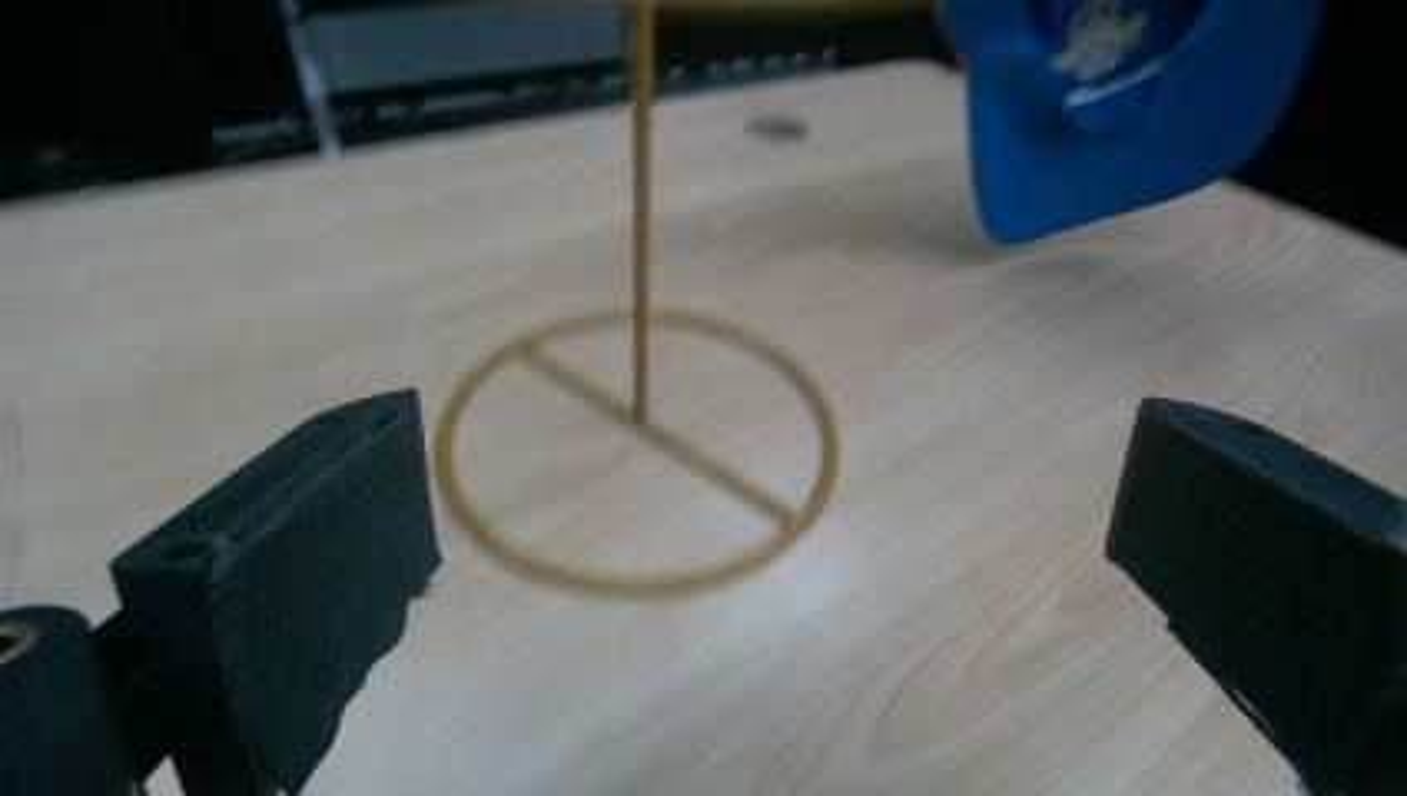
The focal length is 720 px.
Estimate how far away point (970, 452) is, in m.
0.300
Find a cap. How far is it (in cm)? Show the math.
Pixel: (1126, 91)
Endpoints: (970, 121), (1275, 121)
Span in the image = 1275 - 970 = 305 px
Physical span ~ 14.5 cm
Distance from the camera = focal length * physical span / span in the image = 720 * 14.5 / 305 = 34.2 cm
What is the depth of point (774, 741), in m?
0.205
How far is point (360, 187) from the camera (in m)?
0.448
